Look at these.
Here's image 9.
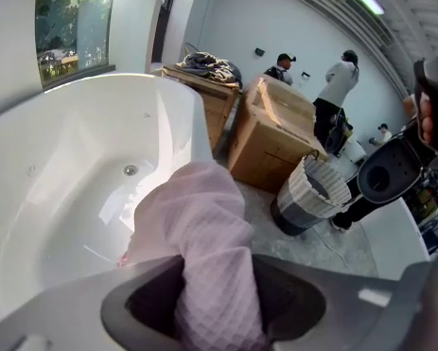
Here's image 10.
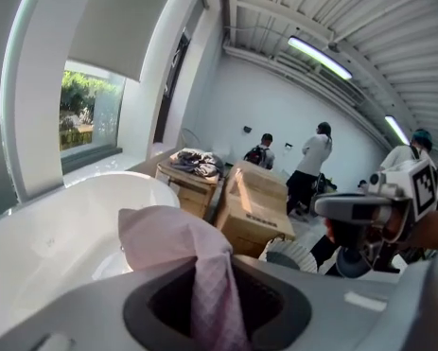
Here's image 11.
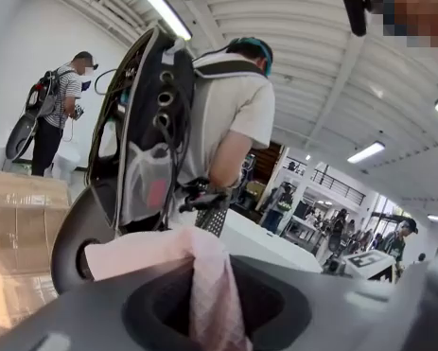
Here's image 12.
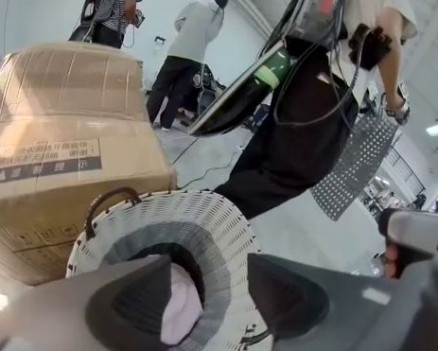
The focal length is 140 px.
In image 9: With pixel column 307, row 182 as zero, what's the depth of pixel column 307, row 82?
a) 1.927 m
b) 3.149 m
a)
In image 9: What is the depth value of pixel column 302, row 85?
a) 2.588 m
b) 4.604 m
a)
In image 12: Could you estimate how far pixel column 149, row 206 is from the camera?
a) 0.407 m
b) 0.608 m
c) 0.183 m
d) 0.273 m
d)
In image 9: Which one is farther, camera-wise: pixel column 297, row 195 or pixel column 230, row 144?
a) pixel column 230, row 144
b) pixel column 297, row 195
a)
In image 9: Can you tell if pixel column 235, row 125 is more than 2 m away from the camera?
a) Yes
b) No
b)
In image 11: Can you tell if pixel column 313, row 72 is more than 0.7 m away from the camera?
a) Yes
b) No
a)
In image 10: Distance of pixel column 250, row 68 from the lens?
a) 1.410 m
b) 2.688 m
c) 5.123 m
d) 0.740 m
b)
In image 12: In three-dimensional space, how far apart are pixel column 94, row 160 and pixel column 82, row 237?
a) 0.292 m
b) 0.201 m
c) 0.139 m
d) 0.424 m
c)
